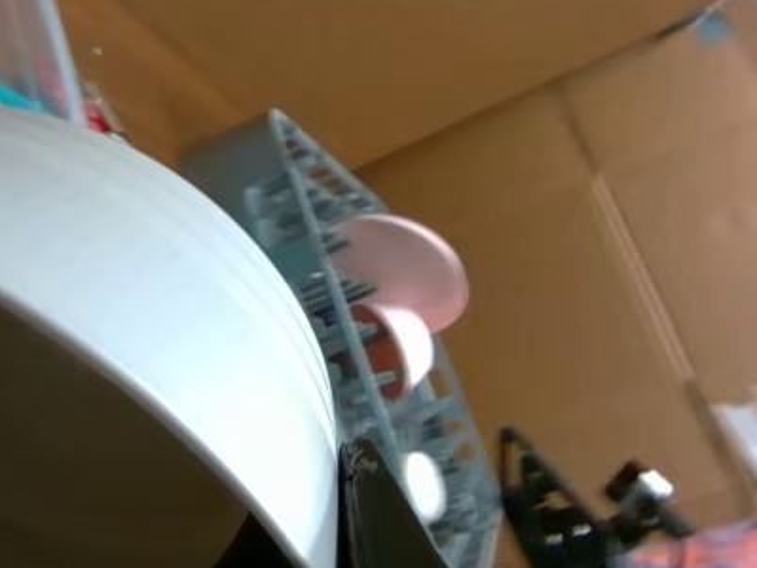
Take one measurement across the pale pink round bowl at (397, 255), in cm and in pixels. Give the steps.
Physical span ≈ 15.8 cm
Edges: (340, 236), (467, 297)
Span in pixels = √((467 - 340)² + (297 - 236)²) = 141 px
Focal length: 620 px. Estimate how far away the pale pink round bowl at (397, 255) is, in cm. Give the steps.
Depth = focal length × physical span / span in pixels = 620 × 15.8 / 141 = 69.5 cm
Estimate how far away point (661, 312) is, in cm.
102.2
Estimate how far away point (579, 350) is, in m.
1.050
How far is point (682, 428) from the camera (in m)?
0.985
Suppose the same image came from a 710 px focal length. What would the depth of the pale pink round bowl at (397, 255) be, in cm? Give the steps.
Depth = focal length × physical span / span in pixels = 710 × 15.8 / 141 = 79.6 cm
